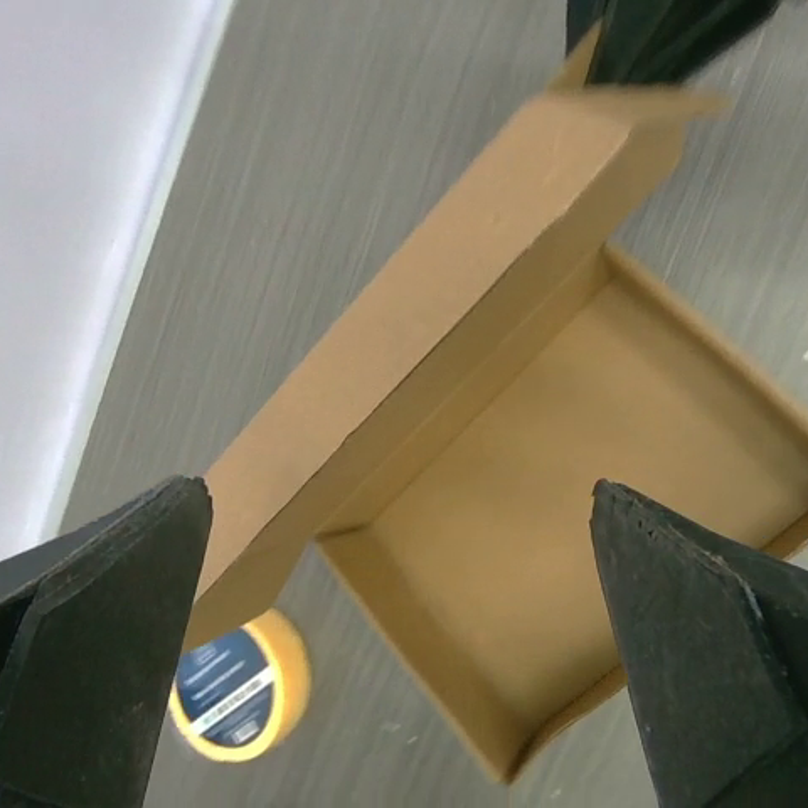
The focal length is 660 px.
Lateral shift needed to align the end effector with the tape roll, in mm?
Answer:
120 mm left
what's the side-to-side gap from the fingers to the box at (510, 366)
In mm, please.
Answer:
66 mm right
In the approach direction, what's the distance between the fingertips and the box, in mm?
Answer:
roughly 207 mm
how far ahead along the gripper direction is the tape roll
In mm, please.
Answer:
roughly 68 mm
